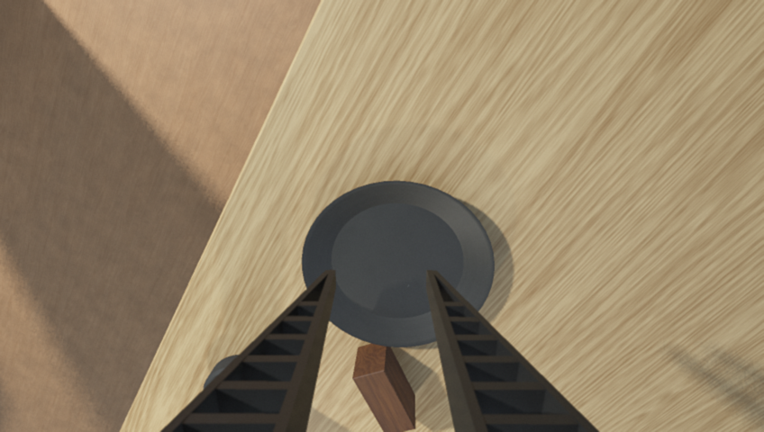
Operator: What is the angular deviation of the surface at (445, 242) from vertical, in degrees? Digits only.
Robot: 90
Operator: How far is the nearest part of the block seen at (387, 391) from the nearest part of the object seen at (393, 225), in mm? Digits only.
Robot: 5
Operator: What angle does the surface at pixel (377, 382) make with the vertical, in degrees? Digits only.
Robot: 90
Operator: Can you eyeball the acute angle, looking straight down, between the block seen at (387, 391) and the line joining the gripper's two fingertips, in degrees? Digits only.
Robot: 67
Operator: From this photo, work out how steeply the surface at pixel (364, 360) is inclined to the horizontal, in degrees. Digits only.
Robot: 90
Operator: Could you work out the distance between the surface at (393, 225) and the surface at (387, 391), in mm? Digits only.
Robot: 154
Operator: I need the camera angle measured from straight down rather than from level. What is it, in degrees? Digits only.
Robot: 23
